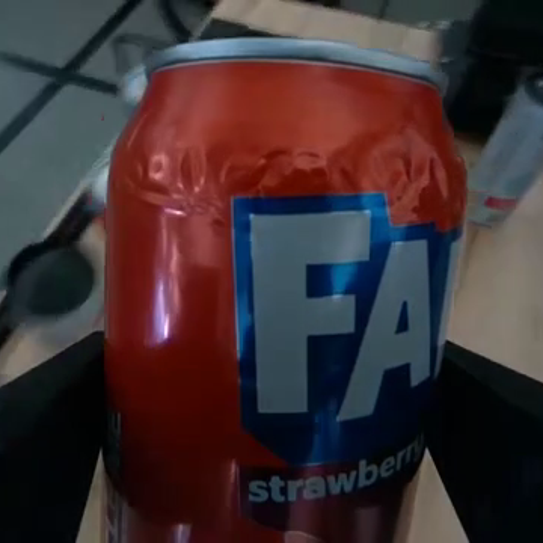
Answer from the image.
How far do the arm's fingertips sit from the dented red can at <279, 287>, in cm? Roughly is fine. 5 cm
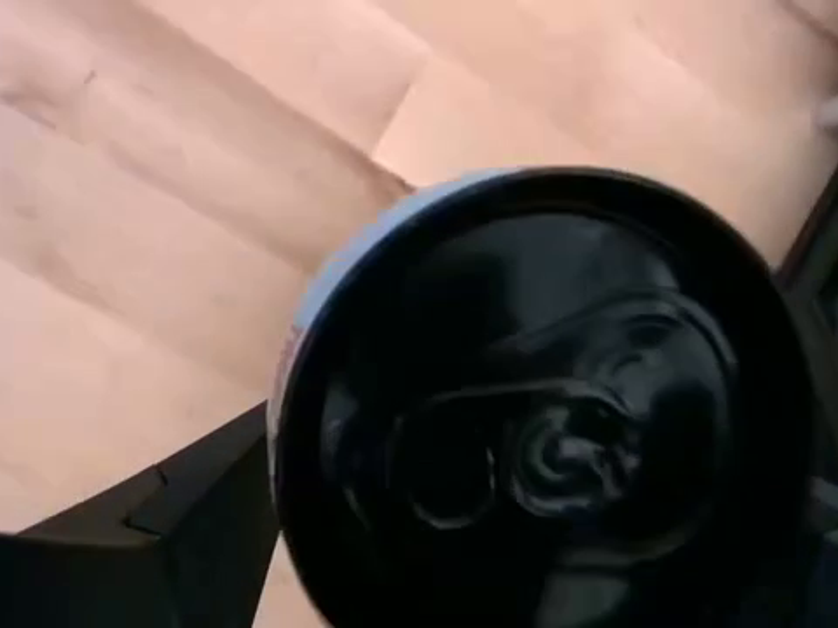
How far do the arm's fingertips sit from the black lid at <545, 419>, in cm? Roughly is fine. 3 cm
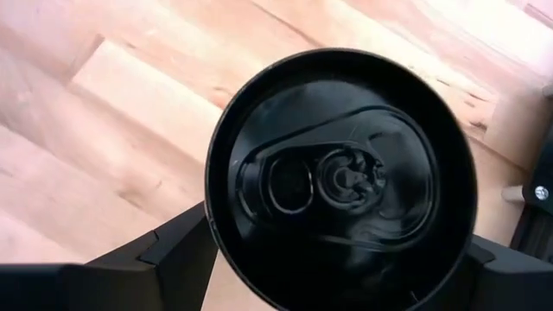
How far do the arm's fingertips sit from the black lid at <341, 176>, in cm? Roughly is fine. 3 cm
